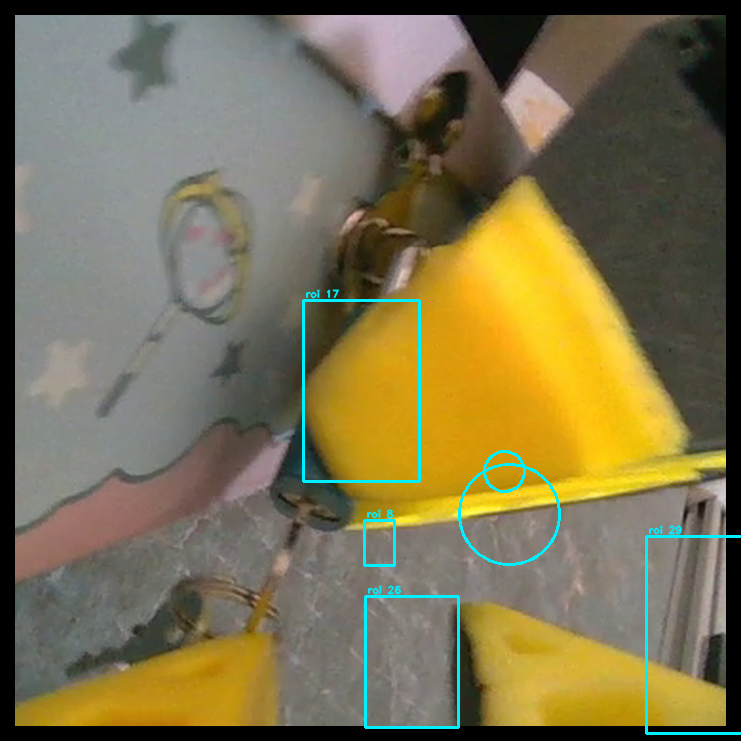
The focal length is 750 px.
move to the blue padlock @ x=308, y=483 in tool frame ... 6 mm to the left / 24 mm up / 1 mm forward
